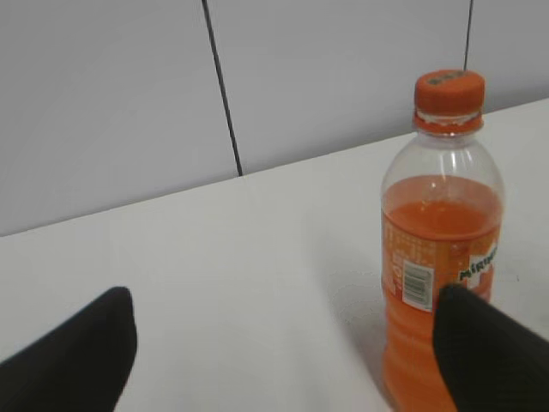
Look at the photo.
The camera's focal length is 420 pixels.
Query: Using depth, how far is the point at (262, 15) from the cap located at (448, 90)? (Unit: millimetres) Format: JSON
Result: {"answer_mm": 403}
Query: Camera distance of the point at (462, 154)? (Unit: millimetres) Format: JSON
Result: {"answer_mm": 205}
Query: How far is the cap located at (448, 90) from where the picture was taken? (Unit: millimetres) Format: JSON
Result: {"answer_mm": 188}
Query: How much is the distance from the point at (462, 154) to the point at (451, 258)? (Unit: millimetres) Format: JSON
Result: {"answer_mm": 52}
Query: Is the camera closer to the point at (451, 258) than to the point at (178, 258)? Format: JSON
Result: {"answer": true}
